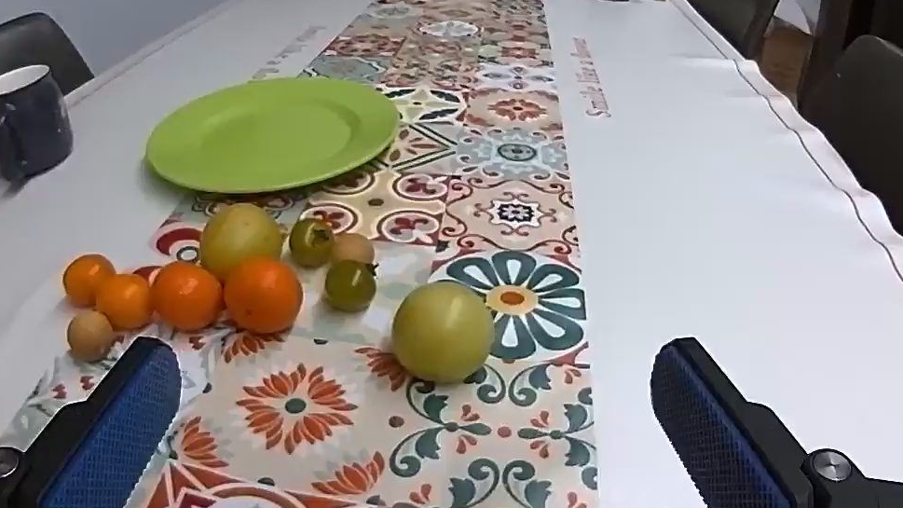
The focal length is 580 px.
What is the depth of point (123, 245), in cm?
36.7
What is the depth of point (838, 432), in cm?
21.4
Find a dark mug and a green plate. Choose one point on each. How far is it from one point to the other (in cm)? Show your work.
Dark mug: pixel (26, 123), depth ~ 42.9 cm
Green plate: pixel (265, 136), depth ~ 50.0 cm
Difference across the image ~ 21.5 cm
Depth difference = 50.0 - 42.9 = 7.1 cm
Straight-line distance = sqrt(difference across the image**2 + depth difference**2) = sqrt(21.5**2 + 7.1**2) = 22.6 cm
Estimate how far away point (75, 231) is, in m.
0.38
